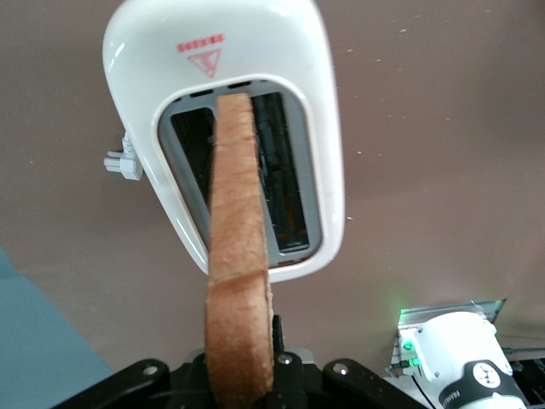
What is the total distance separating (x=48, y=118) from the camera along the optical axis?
0.343 metres

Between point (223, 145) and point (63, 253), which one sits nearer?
point (223, 145)

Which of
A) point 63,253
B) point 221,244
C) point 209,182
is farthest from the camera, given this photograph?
point 63,253

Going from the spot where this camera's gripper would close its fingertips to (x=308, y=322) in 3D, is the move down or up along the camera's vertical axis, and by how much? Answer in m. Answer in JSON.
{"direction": "down", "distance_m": 0.149}

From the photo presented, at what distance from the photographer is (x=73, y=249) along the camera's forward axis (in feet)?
1.496

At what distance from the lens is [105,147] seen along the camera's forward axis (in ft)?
1.206

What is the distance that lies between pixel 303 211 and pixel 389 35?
207 mm

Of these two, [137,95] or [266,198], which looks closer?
[137,95]

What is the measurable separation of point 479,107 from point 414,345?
0.441 metres

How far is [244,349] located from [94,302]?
0.528m

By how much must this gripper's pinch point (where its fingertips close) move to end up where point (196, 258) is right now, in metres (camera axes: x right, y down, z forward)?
(-0.051, -0.023, 0.093)

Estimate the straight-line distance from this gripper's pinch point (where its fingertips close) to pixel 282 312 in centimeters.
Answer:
43.7

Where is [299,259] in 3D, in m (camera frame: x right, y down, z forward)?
(0.020, 0.042, 0.271)

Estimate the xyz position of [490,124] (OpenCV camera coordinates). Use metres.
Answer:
(0.253, -0.098, 0.385)

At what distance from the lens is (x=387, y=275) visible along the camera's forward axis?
0.541m

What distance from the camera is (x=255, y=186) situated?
13.1cm

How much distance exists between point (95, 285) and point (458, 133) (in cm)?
55.0

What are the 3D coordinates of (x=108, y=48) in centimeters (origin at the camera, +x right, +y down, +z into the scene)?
(-8.4, -8.0, 16.5)

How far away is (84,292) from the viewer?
1.686 ft

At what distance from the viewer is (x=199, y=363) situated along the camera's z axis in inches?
4.52

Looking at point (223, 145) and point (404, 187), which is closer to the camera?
point (223, 145)

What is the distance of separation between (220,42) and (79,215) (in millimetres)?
354

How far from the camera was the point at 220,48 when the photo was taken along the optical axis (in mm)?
166

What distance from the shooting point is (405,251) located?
0.508 meters

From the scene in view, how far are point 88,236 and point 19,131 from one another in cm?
15.4

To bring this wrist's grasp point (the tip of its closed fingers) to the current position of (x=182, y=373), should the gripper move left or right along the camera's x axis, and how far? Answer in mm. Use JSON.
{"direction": "left", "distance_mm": 22}

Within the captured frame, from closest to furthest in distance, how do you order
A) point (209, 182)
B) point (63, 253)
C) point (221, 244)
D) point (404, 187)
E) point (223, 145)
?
point (221, 244)
point (223, 145)
point (209, 182)
point (404, 187)
point (63, 253)
